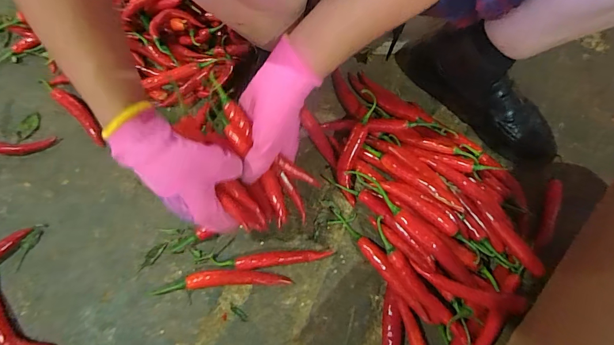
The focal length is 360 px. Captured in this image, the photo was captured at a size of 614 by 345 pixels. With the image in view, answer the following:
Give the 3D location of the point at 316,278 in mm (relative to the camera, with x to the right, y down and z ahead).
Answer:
(12, 138, 472)

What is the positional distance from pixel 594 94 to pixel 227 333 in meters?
0.678

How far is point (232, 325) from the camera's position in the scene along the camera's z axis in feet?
1.484

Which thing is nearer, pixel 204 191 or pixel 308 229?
pixel 204 191

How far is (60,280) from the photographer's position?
1.568 ft

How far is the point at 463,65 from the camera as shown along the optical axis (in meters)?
0.503

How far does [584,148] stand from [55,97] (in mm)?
814

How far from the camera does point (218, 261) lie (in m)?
0.475

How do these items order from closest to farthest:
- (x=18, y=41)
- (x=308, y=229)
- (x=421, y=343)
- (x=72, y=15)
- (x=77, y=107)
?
(x=72, y=15) < (x=421, y=343) < (x=308, y=229) < (x=77, y=107) < (x=18, y=41)

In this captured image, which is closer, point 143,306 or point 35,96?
point 143,306

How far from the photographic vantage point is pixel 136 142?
0.306 metres

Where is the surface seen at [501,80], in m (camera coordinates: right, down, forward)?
(0.262, -0.124, 0.489)

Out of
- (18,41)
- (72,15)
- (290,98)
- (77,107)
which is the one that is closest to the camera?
(72,15)

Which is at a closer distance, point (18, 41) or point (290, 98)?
point (290, 98)

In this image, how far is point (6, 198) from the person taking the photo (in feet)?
1.677

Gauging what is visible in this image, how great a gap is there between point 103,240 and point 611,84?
0.833 metres

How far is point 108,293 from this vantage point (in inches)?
18.40

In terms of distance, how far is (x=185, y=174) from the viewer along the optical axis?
330mm

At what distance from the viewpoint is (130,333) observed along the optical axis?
0.448 metres

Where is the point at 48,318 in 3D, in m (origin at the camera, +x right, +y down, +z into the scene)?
(-0.325, 0.185, 0.458)

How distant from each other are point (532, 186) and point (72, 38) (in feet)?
1.875

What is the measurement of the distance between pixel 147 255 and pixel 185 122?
199 mm

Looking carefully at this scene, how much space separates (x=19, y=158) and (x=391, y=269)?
0.559 meters
